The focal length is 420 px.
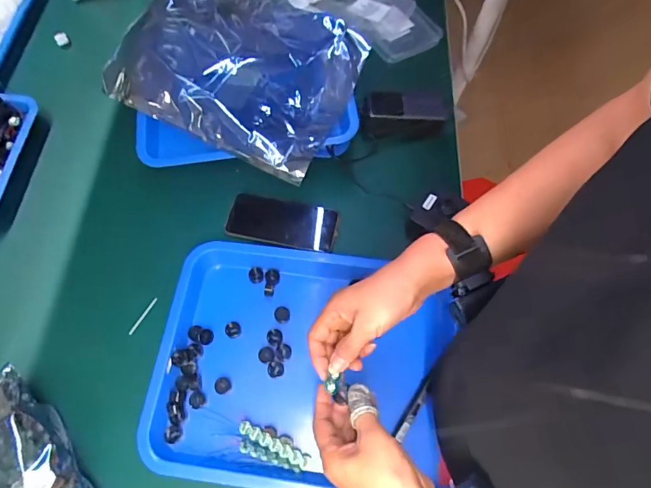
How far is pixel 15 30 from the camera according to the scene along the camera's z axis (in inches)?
27.37

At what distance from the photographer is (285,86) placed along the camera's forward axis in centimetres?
65.9

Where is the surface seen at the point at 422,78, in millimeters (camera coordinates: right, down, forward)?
(163, -278, 744)

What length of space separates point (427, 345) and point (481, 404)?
8.45 inches

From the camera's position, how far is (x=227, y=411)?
51.6cm

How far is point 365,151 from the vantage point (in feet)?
2.22

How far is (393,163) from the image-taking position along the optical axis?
676mm

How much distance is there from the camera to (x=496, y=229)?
15.46 inches

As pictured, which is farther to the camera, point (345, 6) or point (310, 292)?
point (345, 6)

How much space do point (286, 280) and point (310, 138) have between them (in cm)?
21.1

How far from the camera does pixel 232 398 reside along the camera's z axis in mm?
527

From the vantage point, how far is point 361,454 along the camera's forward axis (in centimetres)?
33.8

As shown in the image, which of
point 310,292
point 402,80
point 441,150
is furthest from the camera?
point 402,80

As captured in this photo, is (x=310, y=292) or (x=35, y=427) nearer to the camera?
(x=35, y=427)

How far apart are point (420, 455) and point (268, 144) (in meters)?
0.45

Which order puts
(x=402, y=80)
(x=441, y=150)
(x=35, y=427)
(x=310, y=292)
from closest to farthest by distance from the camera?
(x=35, y=427) < (x=310, y=292) < (x=441, y=150) < (x=402, y=80)

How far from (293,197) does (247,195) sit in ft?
0.23

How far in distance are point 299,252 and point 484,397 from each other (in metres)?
0.33

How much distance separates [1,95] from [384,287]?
2.313 ft

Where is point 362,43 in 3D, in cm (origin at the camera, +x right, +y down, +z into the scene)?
(5.4, -30.0, 65.8)

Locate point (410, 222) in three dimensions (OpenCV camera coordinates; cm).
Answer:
(11.9, -2.9, 61.1)

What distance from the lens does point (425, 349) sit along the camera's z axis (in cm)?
53.3
